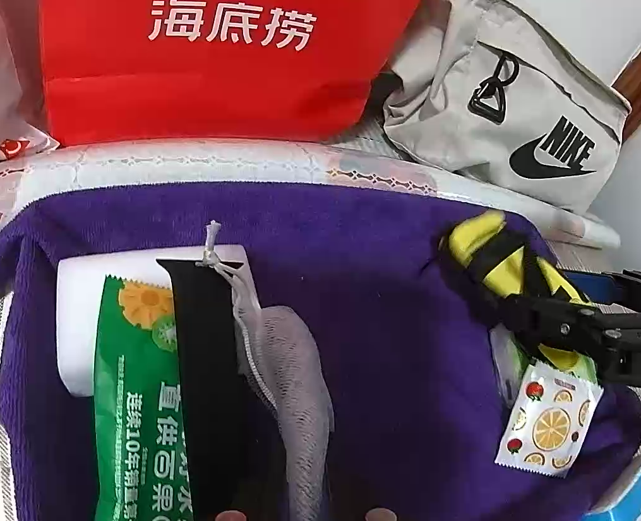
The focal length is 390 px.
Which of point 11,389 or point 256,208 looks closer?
point 11,389

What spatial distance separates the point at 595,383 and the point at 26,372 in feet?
0.97

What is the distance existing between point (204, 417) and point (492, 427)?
0.16m

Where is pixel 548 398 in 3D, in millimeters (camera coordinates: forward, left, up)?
(183, -132, -71)

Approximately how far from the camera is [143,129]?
0.749 feet

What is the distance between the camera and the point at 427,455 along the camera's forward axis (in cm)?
16.6

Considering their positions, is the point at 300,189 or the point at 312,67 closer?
the point at 300,189

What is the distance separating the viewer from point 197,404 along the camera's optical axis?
11.5cm

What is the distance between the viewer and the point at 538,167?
0.31m

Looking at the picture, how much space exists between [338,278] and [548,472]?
0.17m

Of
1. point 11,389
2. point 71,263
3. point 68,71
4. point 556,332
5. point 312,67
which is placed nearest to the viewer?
point 11,389

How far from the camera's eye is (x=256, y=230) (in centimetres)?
19.2

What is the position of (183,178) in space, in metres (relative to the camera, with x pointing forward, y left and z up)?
(0.175, 0.064, 0.041)

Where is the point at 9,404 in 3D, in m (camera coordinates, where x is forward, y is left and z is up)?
(0.091, 0.104, -0.041)

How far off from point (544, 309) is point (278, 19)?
0.21m

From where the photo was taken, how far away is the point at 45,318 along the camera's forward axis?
0.378 feet

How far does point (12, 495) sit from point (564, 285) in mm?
305

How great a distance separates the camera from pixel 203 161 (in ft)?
0.61

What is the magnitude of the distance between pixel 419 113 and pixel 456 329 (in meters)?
0.18

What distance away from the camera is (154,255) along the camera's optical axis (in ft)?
0.45

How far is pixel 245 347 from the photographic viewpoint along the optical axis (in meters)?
0.14

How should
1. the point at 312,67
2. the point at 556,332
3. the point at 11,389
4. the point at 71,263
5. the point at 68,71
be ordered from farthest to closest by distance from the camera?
the point at 312,67 → the point at 68,71 → the point at 556,332 → the point at 71,263 → the point at 11,389

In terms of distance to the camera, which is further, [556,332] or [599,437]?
[599,437]
